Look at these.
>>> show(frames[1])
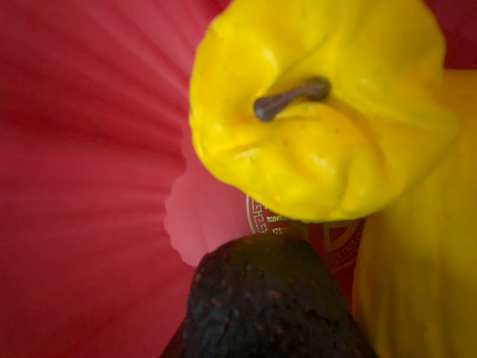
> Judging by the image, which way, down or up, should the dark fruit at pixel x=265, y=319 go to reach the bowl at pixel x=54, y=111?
Up
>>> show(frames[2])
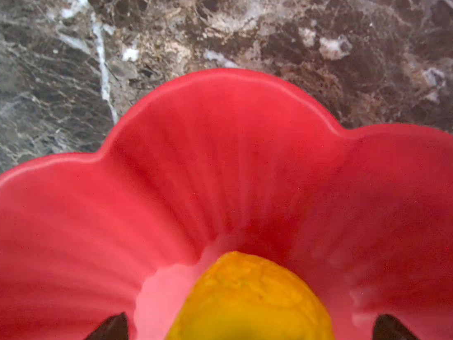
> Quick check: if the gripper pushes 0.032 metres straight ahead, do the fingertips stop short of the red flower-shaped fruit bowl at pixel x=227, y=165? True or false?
True
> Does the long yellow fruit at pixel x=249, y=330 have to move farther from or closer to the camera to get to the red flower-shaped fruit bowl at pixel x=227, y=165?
Farther
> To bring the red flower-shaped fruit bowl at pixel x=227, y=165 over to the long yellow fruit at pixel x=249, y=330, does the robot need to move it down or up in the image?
Down
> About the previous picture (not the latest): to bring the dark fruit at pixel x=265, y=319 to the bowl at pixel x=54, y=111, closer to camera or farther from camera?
Farther
